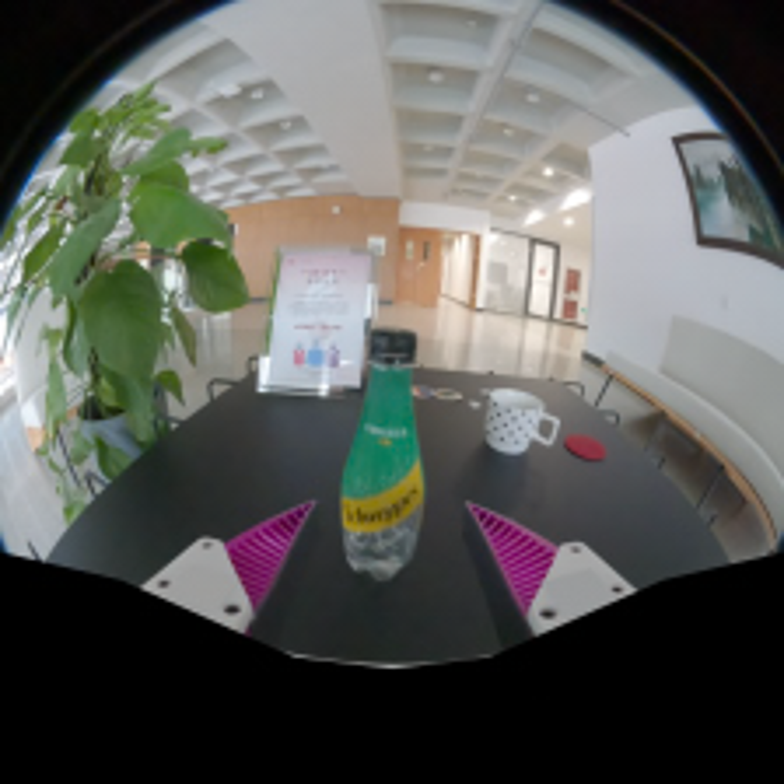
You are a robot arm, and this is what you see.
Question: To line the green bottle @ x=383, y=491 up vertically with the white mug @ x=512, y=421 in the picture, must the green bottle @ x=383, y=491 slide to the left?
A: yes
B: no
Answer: B

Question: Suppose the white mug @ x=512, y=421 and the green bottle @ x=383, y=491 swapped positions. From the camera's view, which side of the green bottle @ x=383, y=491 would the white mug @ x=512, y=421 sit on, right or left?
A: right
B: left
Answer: B

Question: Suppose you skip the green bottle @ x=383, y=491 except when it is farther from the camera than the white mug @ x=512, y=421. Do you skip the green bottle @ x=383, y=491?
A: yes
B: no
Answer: A

